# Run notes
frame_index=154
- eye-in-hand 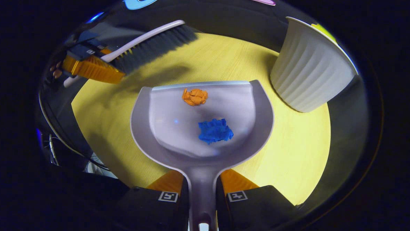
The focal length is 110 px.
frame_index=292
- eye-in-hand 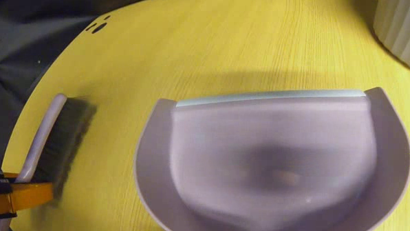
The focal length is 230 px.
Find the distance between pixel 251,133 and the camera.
6.6 inches.

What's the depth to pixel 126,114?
11.1 inches.

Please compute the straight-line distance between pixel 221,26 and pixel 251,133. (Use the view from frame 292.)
9.2 inches.

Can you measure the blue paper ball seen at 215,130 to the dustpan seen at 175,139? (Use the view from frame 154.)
2.4 inches.

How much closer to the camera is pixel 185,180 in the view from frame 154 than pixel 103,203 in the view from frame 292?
5.1 inches.

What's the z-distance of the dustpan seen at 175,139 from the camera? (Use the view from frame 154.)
6.3 inches.

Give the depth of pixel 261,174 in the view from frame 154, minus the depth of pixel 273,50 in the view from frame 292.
-4.5 inches.

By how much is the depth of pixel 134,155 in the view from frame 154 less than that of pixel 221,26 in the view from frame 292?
6.1 inches.

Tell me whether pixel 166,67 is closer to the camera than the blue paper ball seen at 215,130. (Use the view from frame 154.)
Nope.

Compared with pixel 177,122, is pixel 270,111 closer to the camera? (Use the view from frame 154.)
Yep.

